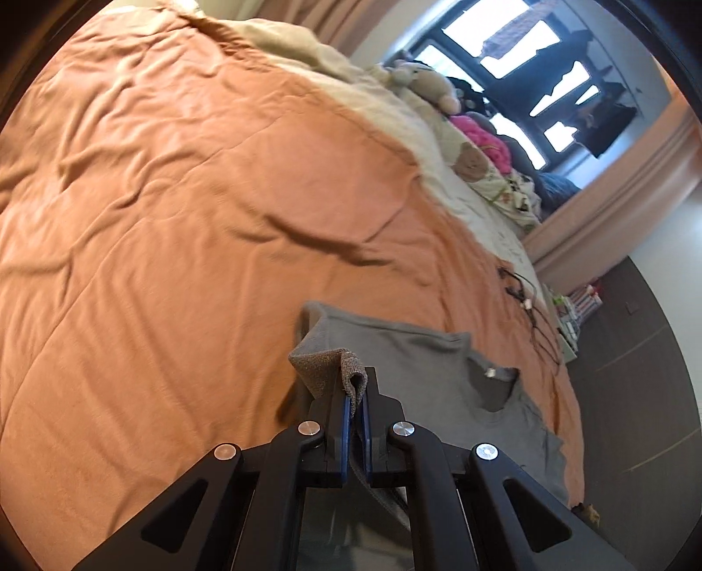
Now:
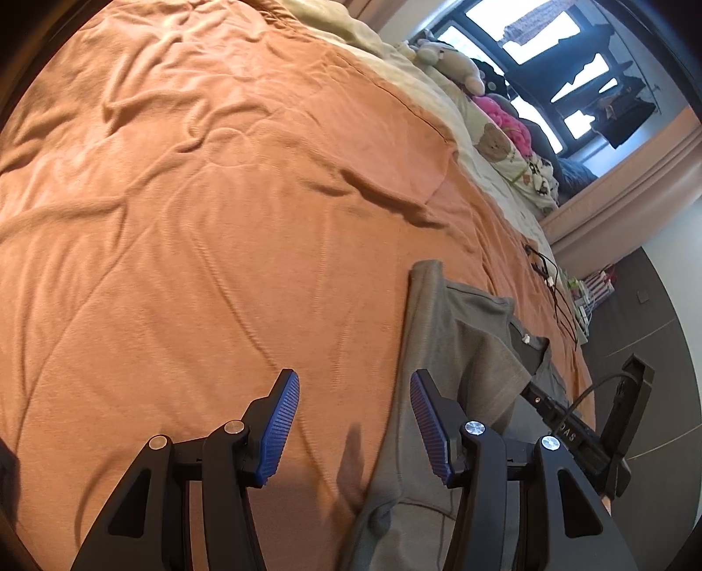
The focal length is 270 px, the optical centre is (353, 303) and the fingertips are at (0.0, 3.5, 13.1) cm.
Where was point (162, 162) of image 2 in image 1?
[100, 220]
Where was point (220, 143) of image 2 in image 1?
[153, 196]
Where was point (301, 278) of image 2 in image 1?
[216, 332]
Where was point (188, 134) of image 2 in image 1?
[125, 188]
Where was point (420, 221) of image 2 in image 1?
[358, 259]
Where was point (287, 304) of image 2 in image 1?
[200, 358]
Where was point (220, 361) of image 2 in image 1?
[139, 410]
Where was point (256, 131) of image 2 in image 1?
[188, 180]
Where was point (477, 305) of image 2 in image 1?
[423, 344]
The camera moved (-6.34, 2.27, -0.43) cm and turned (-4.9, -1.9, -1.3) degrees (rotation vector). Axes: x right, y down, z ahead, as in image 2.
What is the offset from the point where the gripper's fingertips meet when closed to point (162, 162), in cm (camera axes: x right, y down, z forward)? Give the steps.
In image 1: (100, 220)
Lens distortion: too large to triangulate
Depth by eye ≈ 15.9 cm
Right of the camera ≈ -15.8 cm
Down from the camera ≈ -11.7 cm
Offset = (right, down, depth) - fingertips = (-15.8, -11.7, 15.9) - (0.0, 3.5, 13.1) = (-15.8, -15.2, 2.8) cm
Is that point where the fingertips would close? no
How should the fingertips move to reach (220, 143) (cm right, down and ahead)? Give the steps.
In image 1: (153, 196)
Lens distortion: too large to triangulate
Depth by eye ≈ 20.0 cm
Right of the camera ≈ -12.6 cm
Down from the camera ≈ -15.2 cm
Offset = (right, down, depth) - fingertips = (-12.6, -15.2, 20.0) - (0.0, 3.5, 13.1) = (-12.6, -18.7, 6.9) cm
Is that point where the fingertips would close? no
